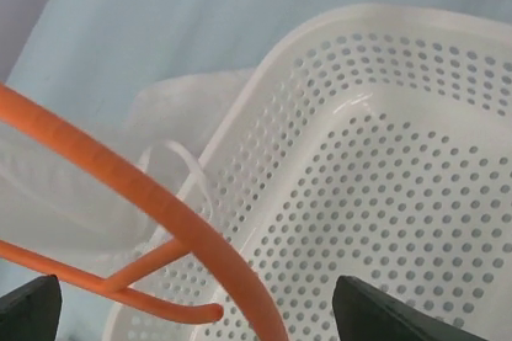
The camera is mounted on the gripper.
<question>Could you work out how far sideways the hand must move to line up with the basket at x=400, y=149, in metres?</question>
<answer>Roughly 0.159 metres to the right.</answer>
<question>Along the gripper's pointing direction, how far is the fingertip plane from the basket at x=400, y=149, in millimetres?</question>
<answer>Looks like 202 millimetres.</answer>
